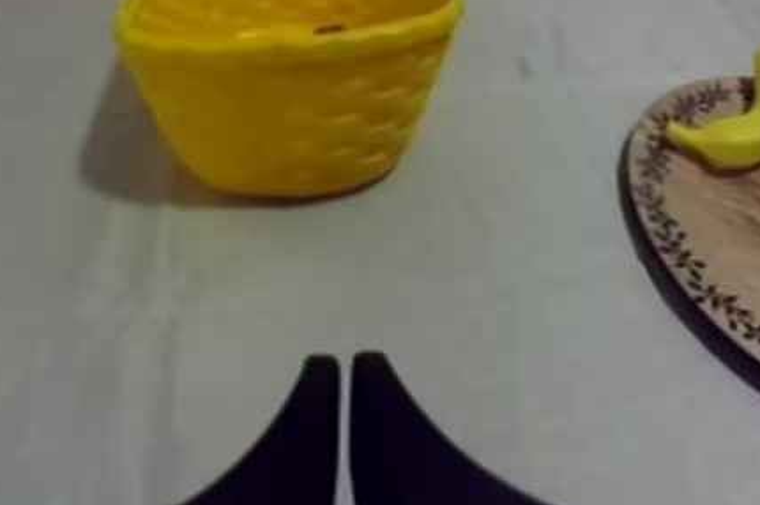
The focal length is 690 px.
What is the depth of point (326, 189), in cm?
40.1
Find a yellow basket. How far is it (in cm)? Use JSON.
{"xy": [292, 7], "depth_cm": 53.7}
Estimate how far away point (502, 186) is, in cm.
41.3
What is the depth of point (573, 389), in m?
0.308
